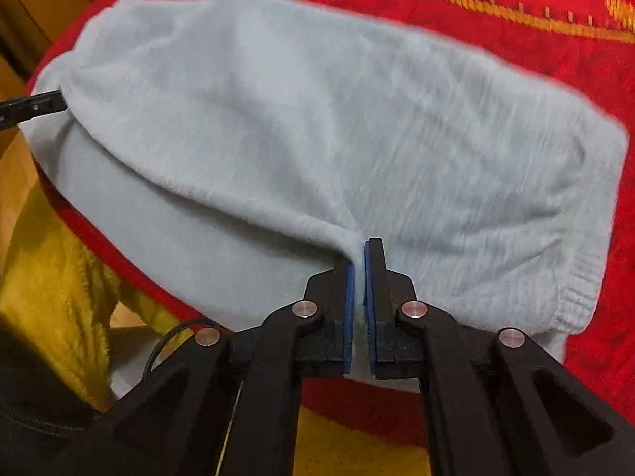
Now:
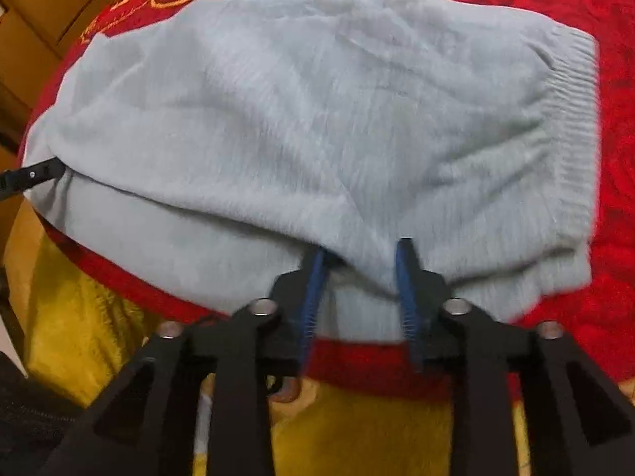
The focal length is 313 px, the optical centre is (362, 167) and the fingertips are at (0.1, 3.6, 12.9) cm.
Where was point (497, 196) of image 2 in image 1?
[506, 272]
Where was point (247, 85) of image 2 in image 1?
[279, 99]
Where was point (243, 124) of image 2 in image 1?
[265, 137]
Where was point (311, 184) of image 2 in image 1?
[327, 218]
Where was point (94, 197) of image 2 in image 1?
[95, 160]
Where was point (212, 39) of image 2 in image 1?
[251, 36]
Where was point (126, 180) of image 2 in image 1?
[134, 156]
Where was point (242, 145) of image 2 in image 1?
[261, 157]
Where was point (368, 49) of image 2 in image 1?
[406, 91]
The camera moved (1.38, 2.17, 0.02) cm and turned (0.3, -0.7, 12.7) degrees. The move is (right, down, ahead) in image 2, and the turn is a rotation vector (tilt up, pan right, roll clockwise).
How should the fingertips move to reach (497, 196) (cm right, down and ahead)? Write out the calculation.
In image 1: (506, 272)
Lens distortion: too large to triangulate
Depth by eye ≈ 12.4 cm
Right of the camera ≈ 5.8 cm
Down from the camera ≈ 1.2 cm
From the fingertips = (right, down, depth) − fingertips = (5.8, 1.2, 12.4) − (0.1, 3.6, 12.9) = (5.7, -2.4, -0.5) cm
Between the fingers? no
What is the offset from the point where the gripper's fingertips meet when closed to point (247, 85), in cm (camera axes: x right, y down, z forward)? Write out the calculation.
In image 1: (279, 99)
Lens distortion: too large to triangulate
Depth by eye ≈ 16.6 cm
Right of the camera ≈ -6.6 cm
Down from the camera ≈ -4.7 cm
From the fingertips = (right, down, depth) − fingertips = (-6.6, -4.7, 16.6) − (0.1, 3.6, 12.9) = (-6.7, -8.3, 3.7) cm
Between the fingers? no
